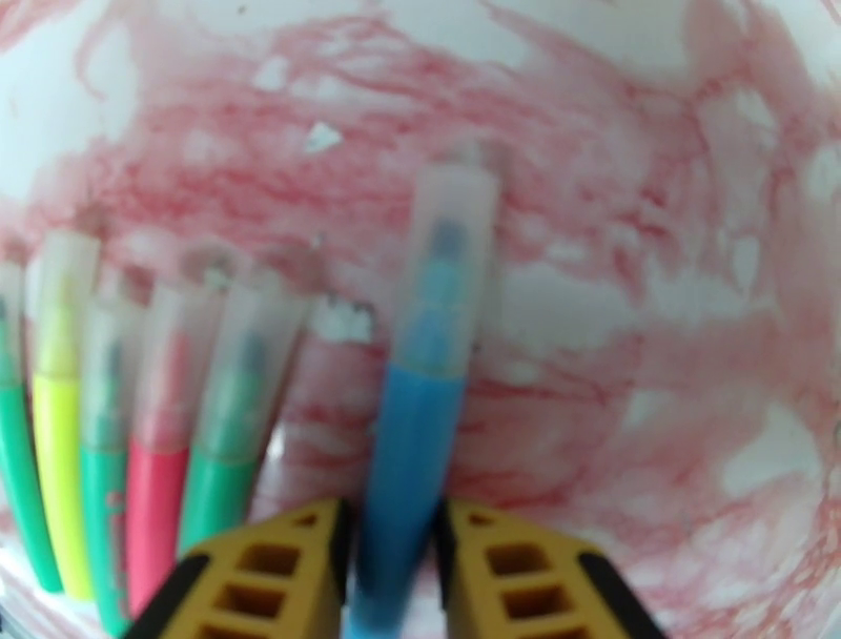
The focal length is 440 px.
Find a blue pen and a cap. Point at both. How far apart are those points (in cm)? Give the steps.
Blue pen: at (405, 453), depth ≈ 7.9 cm
Cap: at (450, 264), depth ≈ 8.0 cm
Offset across the image ≈ 3.6 cm
Depth offset = 8.0 − 7.9 = 0.1 cm
Straight-line distance = √(offset across the image² + depth offset²) = √(3.6² + 0.1²) = 3.6 cm
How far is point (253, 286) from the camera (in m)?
0.087
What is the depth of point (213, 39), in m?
0.080
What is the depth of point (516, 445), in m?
0.089
